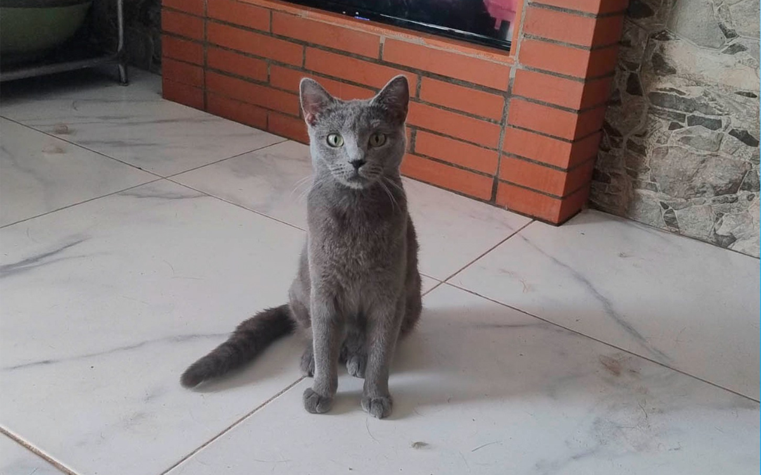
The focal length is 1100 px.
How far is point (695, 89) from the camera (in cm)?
182.0
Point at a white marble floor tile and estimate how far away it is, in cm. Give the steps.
Pixel: (429, 206)
Edge pixels: (172, 178), (510, 233)
Span in pixels = √((510 - 172)² + (233 - 178)²) = 342 px
Real span ≈ 59.2 cm
Depth = focal length × real span / span in pixels = 1100 × 59.2 / 342 = 190.4 cm
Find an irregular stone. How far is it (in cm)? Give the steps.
Pixel: (695, 172)
Edge pixels: (650, 167), (742, 178)
Span in pixels = √((742 - 650)² + (178 - 167)²) = 93 px
Real span ≈ 15.6 cm
Depth = focal length × real span / span in pixels = 1100 × 15.6 / 93 = 184.5 cm
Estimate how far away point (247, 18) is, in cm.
214.0
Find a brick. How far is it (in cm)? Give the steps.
Pixel: (446, 63)
Edge pixels: (383, 48), (509, 78)
Span in pixels = √((509 - 383)² + (78 - 48)²) = 130 px
Real span ≈ 22.6 cm
Depth = focal length × real span / span in pixels = 1100 × 22.6 / 130 = 191.2 cm
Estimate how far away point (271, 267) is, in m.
1.680
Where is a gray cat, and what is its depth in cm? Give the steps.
Pixel: (345, 255)
Edge pixels: (312, 410), (394, 79)
Span in pixels = √((394 - 312)² + (410 - 79)²) = 341 px
Real span ≈ 42.9 cm
Depth = focal length × real span / span in pixels = 1100 × 42.9 / 341 = 138.4 cm
